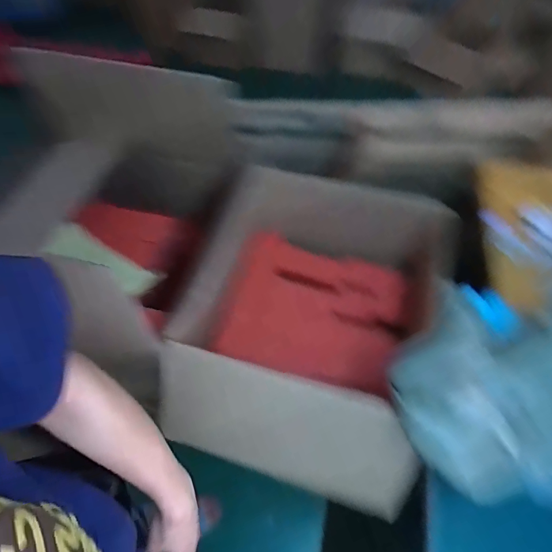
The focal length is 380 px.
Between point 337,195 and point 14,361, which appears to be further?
point 337,195

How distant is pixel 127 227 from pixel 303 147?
504 mm

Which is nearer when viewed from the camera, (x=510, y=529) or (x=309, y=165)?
(x=510, y=529)

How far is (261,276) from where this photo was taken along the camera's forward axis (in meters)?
1.034

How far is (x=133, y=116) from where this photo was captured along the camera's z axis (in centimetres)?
119.3

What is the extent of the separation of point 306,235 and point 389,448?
56.6 centimetres

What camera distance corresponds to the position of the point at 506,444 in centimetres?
50.8

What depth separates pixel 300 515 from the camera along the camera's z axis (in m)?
1.139

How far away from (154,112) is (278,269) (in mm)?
645

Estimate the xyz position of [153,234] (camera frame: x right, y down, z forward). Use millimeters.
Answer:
(-286, -98, 885)

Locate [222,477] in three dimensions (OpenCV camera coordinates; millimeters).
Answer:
(-167, 632, 1187)

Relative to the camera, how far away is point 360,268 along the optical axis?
1100 mm

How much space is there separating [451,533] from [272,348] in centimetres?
57.2

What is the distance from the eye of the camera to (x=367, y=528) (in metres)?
1.208

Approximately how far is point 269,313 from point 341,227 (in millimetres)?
312

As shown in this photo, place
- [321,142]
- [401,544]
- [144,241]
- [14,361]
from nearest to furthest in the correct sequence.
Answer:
1. [14,361]
2. [144,241]
3. [321,142]
4. [401,544]

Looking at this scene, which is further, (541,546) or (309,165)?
(309,165)

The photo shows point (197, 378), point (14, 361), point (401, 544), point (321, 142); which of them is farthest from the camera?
point (401, 544)

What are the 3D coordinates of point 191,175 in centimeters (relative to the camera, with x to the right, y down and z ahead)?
(-21.2, -25.1, 94.5)

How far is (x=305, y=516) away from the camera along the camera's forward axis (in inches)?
44.80

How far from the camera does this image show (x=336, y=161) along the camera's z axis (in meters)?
1.040

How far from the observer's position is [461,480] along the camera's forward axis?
52.3 centimetres

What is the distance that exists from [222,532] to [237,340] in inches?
23.59
